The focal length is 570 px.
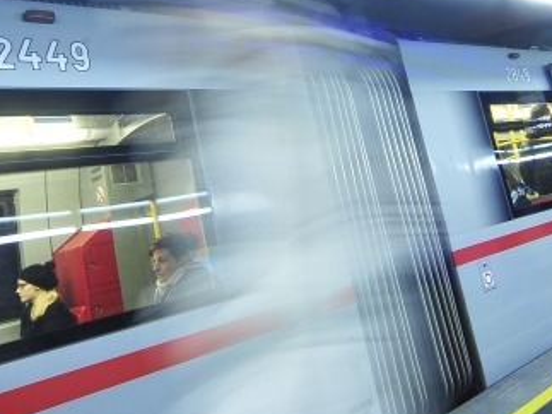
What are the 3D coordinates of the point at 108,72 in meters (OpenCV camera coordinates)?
(-0.67, -0.57, 2.77)

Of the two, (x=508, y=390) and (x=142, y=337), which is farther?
(x=508, y=390)

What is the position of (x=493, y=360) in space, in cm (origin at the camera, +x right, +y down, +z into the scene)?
(148, 103, 354)

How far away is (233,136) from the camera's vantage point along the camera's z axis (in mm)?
2945

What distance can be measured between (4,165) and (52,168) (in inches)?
6.5

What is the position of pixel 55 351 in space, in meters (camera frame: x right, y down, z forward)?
(-0.75, 0.54, 2.27)

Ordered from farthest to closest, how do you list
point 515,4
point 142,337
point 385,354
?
point 515,4 → point 385,354 → point 142,337

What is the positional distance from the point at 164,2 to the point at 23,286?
59.7 inches

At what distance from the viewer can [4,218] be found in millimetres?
2441

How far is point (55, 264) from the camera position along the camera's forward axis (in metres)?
2.50

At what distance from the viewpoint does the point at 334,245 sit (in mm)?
3067

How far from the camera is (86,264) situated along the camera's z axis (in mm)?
2549

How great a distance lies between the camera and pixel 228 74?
120 inches

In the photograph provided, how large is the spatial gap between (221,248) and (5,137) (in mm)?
948

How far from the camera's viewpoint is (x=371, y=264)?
3.14m

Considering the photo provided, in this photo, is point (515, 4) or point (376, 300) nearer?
point (376, 300)

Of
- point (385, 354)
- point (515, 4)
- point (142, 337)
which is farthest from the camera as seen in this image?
point (515, 4)

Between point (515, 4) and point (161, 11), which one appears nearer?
point (161, 11)

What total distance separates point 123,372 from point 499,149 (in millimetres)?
3362

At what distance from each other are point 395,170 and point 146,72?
4.97ft

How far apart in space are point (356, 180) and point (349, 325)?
0.82 m

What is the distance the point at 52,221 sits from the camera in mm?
2512

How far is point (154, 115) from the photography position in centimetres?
284
